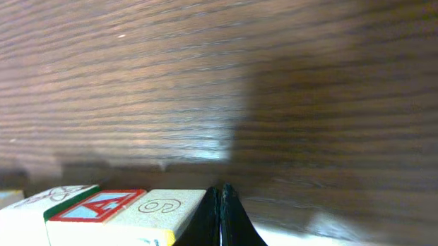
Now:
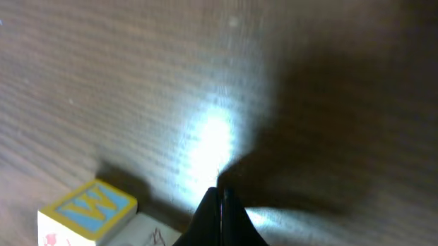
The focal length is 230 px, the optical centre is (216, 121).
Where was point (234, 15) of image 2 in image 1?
out of view
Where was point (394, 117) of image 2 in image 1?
[48, 63]
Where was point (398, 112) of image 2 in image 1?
[48, 60]
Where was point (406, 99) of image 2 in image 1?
[47, 51]
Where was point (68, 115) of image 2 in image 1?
out of view
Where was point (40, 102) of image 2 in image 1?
out of view
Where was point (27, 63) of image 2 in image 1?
out of view
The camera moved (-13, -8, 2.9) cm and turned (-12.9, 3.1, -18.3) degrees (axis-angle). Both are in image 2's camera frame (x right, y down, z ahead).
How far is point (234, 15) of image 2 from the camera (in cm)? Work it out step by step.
In image 1: out of view, so can't triangulate
Estimated depth ≈ 7.8 cm
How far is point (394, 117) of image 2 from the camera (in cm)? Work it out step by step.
In image 1: (48, 63)
Lens distortion: small
Without the rotation = (48, 63) rotated by (12.9, -3.1, 18.3) degrees = (47, -63)
Parallax in x = 47 - 394 = -347 px
Pixels from centre = 47 - 216 = -169 px
Depth = (focal length · move right - pixels from centre · move ahead) / parallax = (230 · (-13) - (-169) · 2.9) / (-347) = (-2990 - (-490.1)) / (-347) = -2499.9 / (-347) = 7.2 cm
